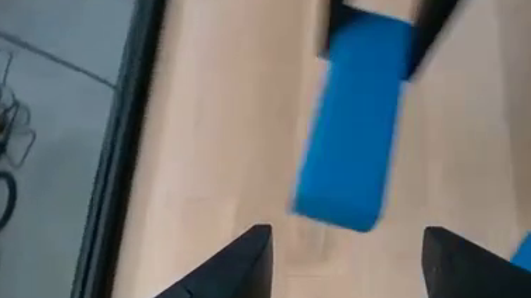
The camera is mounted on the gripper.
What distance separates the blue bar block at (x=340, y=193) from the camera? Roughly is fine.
Looks like 12 centimetres.
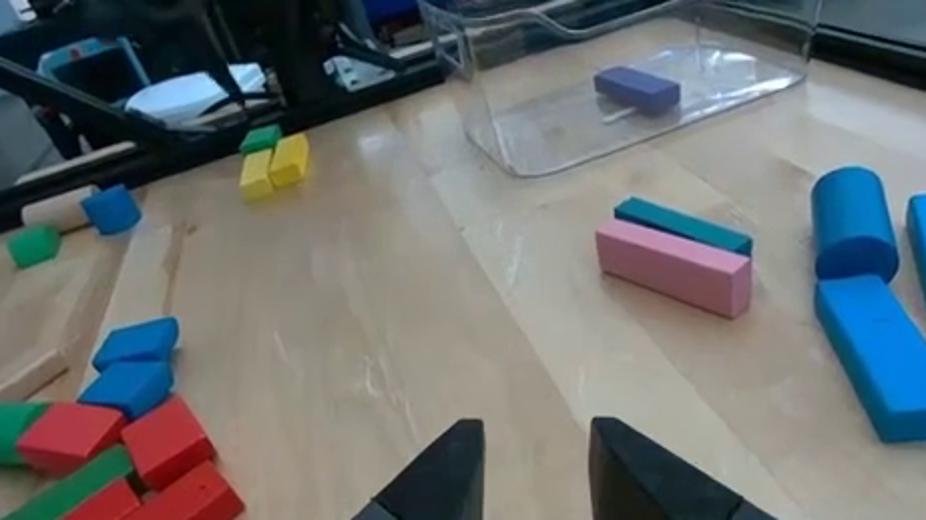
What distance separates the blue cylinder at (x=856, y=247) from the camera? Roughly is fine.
Looks like 26 centimetres.
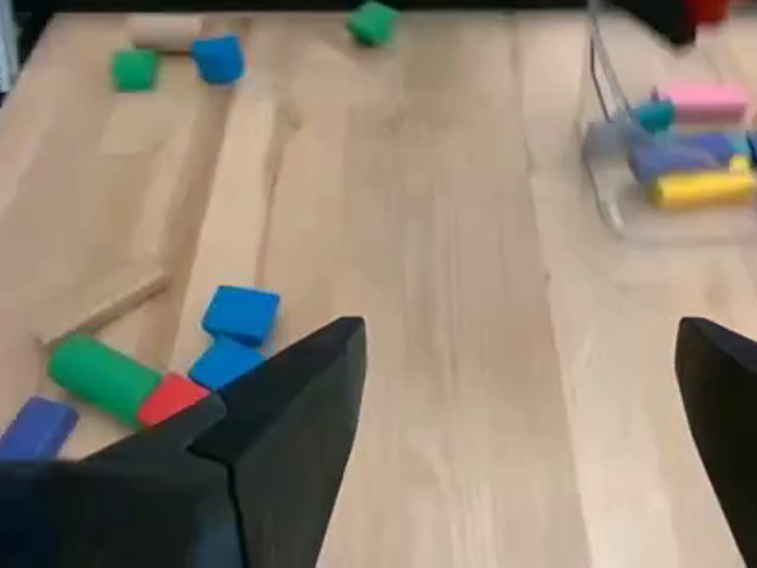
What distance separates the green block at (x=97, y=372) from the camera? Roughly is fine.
Looks like 32 centimetres.
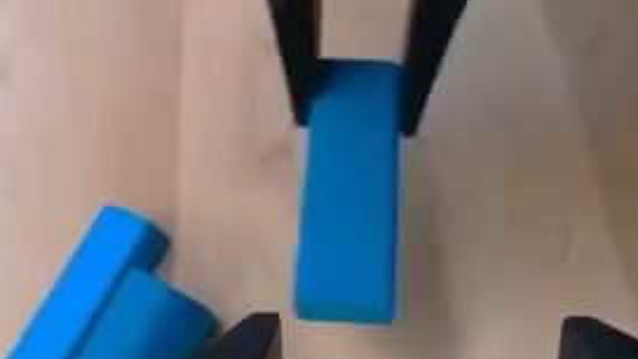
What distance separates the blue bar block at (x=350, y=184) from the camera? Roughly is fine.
Looks like 19 centimetres.
